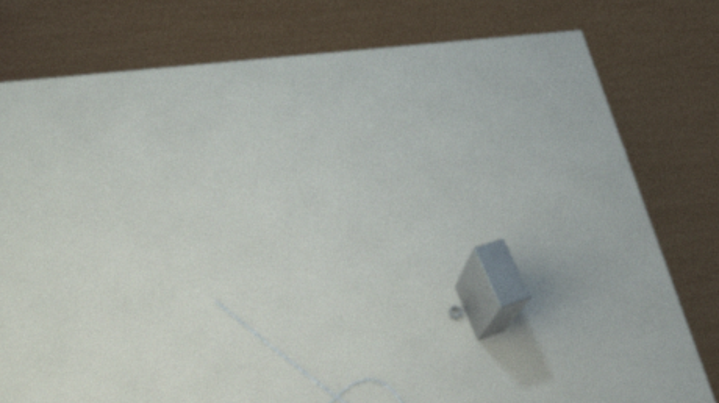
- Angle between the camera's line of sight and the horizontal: 62 degrees
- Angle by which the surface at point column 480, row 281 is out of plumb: 1 degree
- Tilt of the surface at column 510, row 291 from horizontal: 0 degrees
